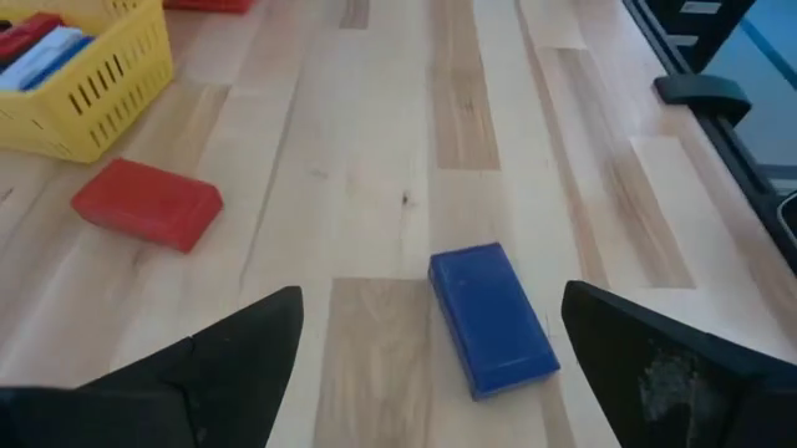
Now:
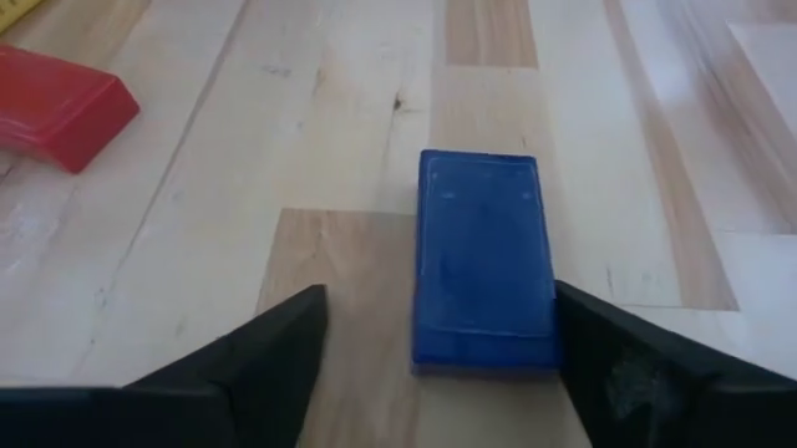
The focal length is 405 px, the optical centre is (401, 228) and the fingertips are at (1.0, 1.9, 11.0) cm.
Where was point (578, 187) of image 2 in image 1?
[528, 259]
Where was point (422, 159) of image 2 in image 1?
[434, 258]
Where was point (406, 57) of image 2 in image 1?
[409, 163]
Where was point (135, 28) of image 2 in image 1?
[208, 140]
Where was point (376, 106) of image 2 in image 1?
[390, 201]
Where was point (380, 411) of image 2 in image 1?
[409, 407]
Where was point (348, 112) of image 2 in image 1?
[371, 206]
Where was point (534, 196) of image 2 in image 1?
[509, 270]
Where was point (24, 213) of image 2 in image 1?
[156, 283]
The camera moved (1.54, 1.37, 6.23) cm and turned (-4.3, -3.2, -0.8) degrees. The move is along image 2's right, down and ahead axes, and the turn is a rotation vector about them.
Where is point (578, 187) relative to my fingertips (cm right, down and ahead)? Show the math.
In image 1: (528, 259)
Lens distortion: small
Corrected for the turn = (528, 259) rotated by (4.3, 3.2, 0.8) degrees = (553, 231)
Shift in y = 231 − 187 = 44 px
Pixels from centre = 231 − 228 = 3 px
Depth = (focal length × move down − pixels from centre × move ahead) / shift = (405 × 1.37 − 3 × 6.23) / 44 = (554.85 − 18.69) / 44 = 536.16 / 44 = 12.2 cm
Right of the camera = (x − centre x) × depth / focal length = (578 − 401) × 12.2 / 405 = 5.3 cm
Down from the camera = (y − centre y) × depth / focal length = (187 − 228) × 12.2 / 405 = -1.2 cm
Offset = (right, down, depth) − fingertips = (5.3, -1.2, 12.2) − (1.0, 1.9, 11.0) = (4.3, -3.1, 1.2) cm
Between the fingers? no
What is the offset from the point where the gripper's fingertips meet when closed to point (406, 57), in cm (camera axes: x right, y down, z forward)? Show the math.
In image 1: (409, 163)
Lens distortion: small
Corrected for the turn = (409, 163) rotated by (4.3, 3.2, 0.8) degrees = (433, 131)
Shift in y = 131 − 57 = 74 px
Pixels from centre = 131 − 228 = -97 px
Depth = (focal length × move down − pixels from centre × move ahead) / shift = (405 × 1.37 − (-97) × 6.23) / 74 = (554.85 − (-604.31)) / 74 = 1159.16 / 74 = 15.7 cm
Right of the camera = (x − centre x) × depth / focal length = (406 − 401) × 15.7 / 405 = 0.2 cm
Down from the camera = (y − centre y) × depth / focal length = (57 − 228) × 15.7 / 405 = -6.6 cm
Offset = (right, down, depth) − fingertips = (0.2, -6.6, 15.7) − (1.0, 1.9, 11.0) = (-0.8, -8.5, 4.7) cm
Between the fingers? no
